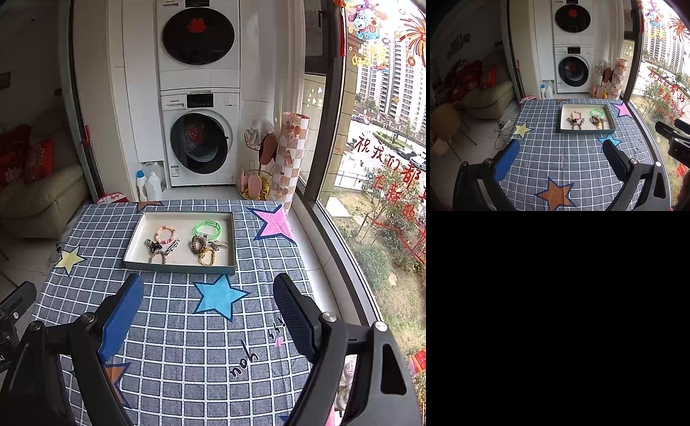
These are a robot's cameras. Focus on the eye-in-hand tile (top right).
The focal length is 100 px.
Prompt: Please determine how far apart pixel (588, 47) and the counter at pixel (560, 162) are. (in millimetres)
Response: 1521 mm.

Prompt: Tell me if pixel (610, 169) is beyond 580 mm from the camera.
Response: No.

Prompt: Report the depth value at pixel (621, 183). (in millimetres)
Response: 276 mm.

Prompt: Would the counter at pixel (560, 162) be more than 300 mm from the camera in this shot?
Response: Yes.

Prompt: Check whether the distance from the camera to pixel (588, 47) exceeds 700 mm.
Response: Yes.

Prompt: Say the depth of pixel (514, 92). (in millimetres)
Response: 1506 mm.

